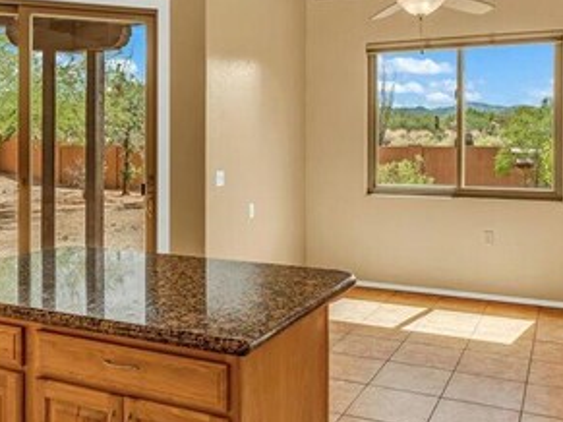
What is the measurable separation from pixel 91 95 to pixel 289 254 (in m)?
2.44

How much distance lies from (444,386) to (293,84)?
317 cm

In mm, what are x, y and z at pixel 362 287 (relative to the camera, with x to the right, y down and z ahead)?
(795, 724, 5936)

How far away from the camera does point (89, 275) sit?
2.31 m

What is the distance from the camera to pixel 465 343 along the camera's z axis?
436cm

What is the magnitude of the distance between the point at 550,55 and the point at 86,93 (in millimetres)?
3763

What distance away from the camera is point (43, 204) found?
4220 mm

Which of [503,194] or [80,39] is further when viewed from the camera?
[503,194]

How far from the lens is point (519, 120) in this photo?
5.21m

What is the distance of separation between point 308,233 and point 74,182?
2.56m

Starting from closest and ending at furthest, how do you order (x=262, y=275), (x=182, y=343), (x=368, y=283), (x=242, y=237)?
1. (x=182, y=343)
2. (x=262, y=275)
3. (x=242, y=237)
4. (x=368, y=283)

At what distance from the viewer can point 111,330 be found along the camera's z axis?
69.3 inches

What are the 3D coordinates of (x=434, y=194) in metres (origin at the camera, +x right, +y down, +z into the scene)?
(1.42, -0.16, 5.56)

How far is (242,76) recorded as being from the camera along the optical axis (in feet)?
15.9

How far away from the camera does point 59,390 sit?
1.90 m

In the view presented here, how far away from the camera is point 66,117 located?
13.8ft

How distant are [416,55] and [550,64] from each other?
1.17 metres

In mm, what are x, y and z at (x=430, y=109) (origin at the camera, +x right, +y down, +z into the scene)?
(1404, -962, 5599)

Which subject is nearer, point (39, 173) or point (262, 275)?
point (262, 275)

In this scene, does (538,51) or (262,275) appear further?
(538,51)

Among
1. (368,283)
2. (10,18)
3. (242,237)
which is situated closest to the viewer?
(10,18)

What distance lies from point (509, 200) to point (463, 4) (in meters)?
2.06

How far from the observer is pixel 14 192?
4153 millimetres
